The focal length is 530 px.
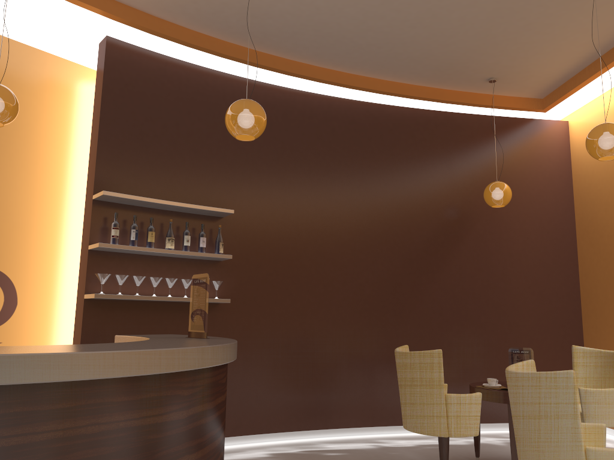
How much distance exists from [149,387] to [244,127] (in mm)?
2036

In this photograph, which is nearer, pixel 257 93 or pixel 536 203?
pixel 257 93

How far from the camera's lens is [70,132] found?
5.36m

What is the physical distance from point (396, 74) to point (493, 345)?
3.33 meters

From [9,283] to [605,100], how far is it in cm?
658

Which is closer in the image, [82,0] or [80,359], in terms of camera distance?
[80,359]

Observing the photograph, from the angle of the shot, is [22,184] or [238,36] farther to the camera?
[238,36]

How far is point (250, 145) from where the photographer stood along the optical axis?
5.67 meters

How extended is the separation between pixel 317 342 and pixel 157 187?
230cm

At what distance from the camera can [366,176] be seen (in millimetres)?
6169

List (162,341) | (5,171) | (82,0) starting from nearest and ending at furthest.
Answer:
(162,341), (82,0), (5,171)

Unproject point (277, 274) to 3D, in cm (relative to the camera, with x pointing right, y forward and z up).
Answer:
(-31, 560, -47)

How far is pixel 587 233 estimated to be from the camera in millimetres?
6358

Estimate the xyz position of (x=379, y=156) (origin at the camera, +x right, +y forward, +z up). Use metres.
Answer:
(0.86, 6.26, 0.86)

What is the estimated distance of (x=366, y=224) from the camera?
239 inches

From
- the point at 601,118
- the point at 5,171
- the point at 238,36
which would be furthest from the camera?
the point at 601,118

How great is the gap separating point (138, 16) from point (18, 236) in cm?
230

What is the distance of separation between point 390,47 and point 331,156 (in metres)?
1.33

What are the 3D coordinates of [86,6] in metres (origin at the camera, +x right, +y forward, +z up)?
(-1.89, 4.57, 1.92)

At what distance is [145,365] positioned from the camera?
2.12 meters

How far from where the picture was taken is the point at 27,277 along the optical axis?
16.1ft

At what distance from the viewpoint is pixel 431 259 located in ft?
20.4

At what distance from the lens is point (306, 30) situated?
16.9 feet
